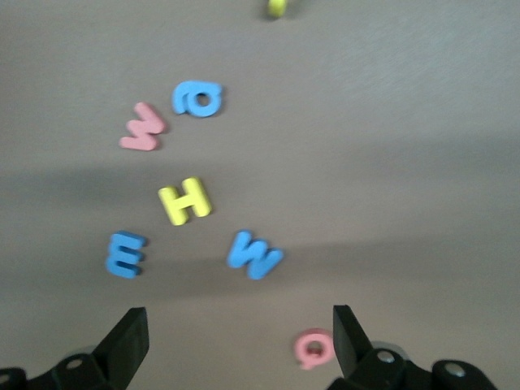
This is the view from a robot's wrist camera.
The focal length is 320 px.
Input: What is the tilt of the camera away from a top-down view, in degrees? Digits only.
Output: 13
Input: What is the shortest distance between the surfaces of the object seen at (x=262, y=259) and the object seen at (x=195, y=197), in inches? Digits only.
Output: 1.1
